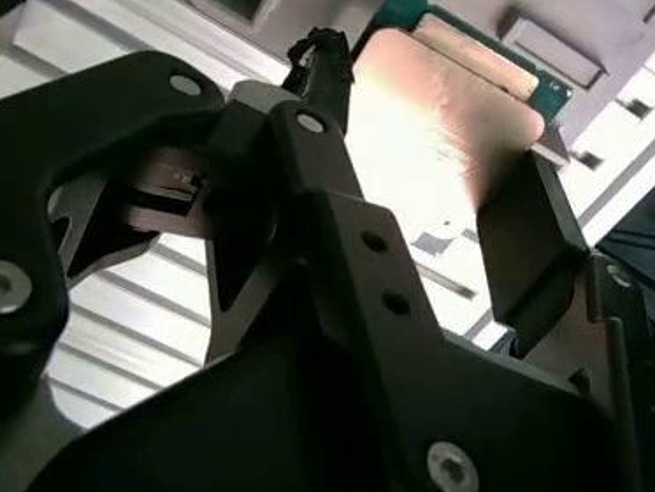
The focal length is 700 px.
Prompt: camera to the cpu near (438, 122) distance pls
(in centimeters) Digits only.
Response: 14.8

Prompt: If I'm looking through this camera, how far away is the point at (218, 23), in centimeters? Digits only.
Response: 35.7

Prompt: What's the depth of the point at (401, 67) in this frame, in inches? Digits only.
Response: 5.5

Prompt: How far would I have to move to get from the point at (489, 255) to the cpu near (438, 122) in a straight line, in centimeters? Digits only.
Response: 3.1

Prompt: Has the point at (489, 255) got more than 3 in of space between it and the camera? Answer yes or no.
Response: Yes.

